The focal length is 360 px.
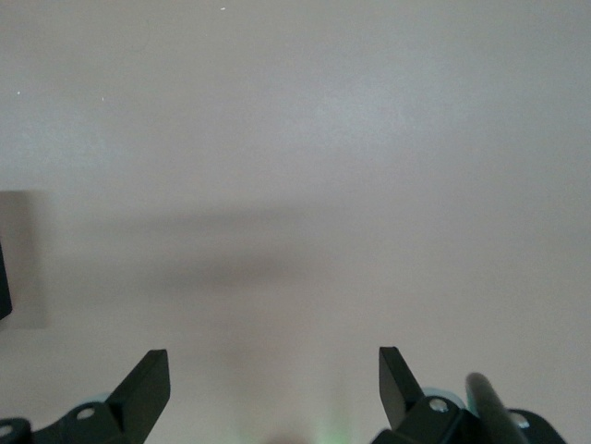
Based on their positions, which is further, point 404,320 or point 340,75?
point 404,320

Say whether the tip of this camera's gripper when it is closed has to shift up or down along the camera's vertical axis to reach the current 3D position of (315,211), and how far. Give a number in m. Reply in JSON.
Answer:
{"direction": "up", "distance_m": 0.080}

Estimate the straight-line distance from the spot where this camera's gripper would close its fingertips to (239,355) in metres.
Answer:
0.527

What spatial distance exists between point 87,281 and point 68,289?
0.129 feet

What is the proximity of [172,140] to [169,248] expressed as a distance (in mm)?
183

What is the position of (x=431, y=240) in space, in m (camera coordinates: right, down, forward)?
(0.225, 0.028, 0.599)

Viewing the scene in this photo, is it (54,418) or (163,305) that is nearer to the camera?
(163,305)

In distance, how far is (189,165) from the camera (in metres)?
0.587

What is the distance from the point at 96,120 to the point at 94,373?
460 mm

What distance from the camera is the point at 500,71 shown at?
0.545m

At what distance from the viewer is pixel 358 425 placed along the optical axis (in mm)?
670

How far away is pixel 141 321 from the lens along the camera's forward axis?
643 mm

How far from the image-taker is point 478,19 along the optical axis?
1.746 ft

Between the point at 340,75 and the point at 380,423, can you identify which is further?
the point at 380,423

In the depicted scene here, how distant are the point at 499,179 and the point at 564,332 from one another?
0.302 meters

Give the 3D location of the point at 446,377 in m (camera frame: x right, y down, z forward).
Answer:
(0.270, 0.281, 0.645)

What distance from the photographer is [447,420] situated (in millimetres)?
99

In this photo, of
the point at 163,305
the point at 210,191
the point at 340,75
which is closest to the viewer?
the point at 340,75

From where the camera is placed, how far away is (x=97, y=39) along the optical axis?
0.555 metres

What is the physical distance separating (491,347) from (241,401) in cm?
46.7

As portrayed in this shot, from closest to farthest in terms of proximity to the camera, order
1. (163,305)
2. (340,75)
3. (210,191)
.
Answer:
(340,75), (210,191), (163,305)

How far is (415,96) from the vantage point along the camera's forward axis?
556 mm

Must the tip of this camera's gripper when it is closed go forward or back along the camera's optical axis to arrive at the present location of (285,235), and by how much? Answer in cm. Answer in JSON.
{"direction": "forward", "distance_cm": 44.1}

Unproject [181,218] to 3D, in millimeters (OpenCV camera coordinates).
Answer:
(-197, -8, 605)

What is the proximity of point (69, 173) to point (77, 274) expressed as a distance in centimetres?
17.7

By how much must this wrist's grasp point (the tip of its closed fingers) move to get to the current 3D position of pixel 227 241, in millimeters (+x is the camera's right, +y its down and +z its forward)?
(-109, -28, 446)

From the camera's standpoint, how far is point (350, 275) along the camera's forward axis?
615 mm
